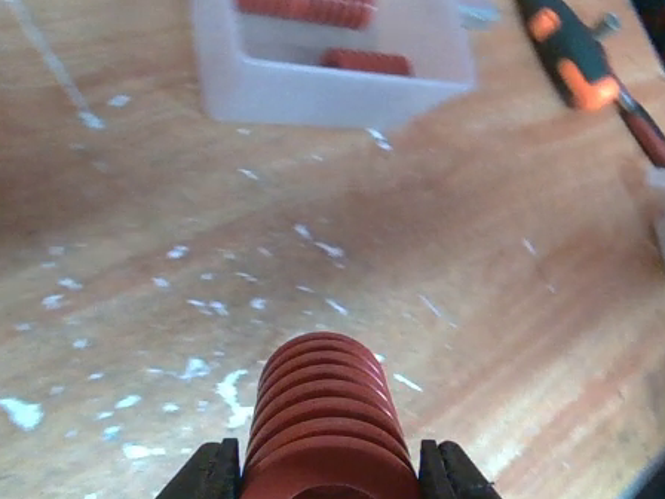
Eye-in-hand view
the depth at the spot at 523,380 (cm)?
about 38.0 centimeters

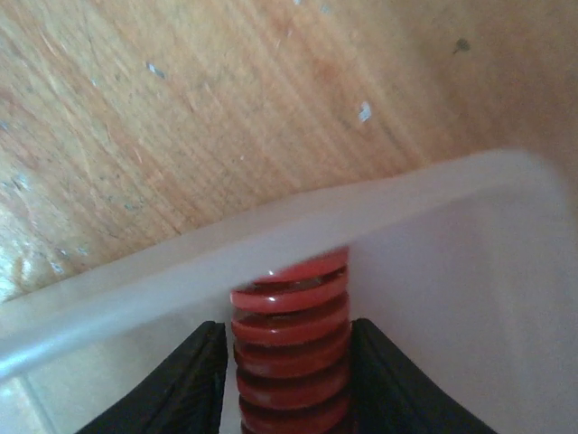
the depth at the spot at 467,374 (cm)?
about 12.5 centimeters

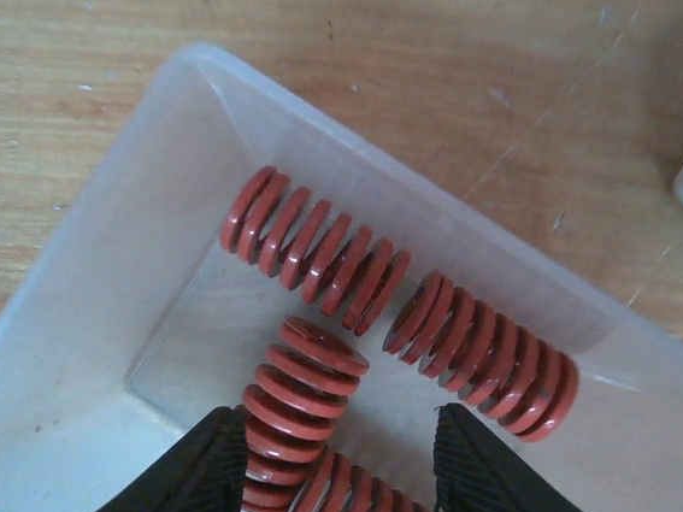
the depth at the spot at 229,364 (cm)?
about 15.9 centimeters

